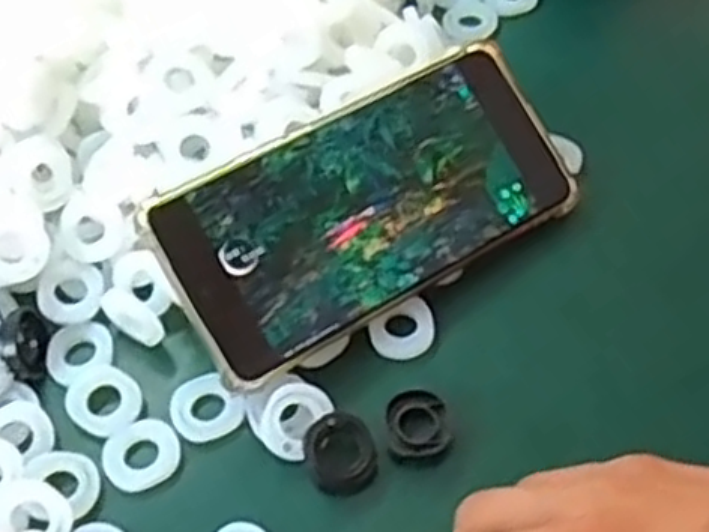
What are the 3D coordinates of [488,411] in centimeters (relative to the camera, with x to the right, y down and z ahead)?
(4.9, 5.3, 35.1)

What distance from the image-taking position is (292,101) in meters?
0.393

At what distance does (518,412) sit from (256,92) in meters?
0.167

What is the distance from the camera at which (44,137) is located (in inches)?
15.26

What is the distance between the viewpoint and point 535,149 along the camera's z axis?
396 mm

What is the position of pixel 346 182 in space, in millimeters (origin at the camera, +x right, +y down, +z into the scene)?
(-3, -32, 368)

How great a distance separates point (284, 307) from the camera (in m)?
0.350

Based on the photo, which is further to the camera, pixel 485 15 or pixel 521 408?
pixel 485 15

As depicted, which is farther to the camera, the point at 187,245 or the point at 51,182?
the point at 51,182

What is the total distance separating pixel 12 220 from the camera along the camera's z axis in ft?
1.235

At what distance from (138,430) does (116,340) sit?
40 millimetres

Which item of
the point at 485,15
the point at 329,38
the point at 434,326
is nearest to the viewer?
the point at 434,326

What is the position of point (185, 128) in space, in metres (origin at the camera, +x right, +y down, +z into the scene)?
(-0.070, -0.057, 0.397)

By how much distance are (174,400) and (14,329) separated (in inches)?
2.69

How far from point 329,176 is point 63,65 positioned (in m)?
0.125

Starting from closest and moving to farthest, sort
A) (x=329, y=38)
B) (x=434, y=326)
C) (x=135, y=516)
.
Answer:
1. (x=135, y=516)
2. (x=434, y=326)
3. (x=329, y=38)

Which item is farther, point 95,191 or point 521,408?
point 95,191

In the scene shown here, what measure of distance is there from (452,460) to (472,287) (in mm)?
75

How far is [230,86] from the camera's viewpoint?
39.8 cm

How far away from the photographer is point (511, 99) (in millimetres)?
398

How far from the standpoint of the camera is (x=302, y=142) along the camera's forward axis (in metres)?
0.368

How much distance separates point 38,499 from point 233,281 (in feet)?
0.328

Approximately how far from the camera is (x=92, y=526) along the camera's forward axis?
32.5 cm
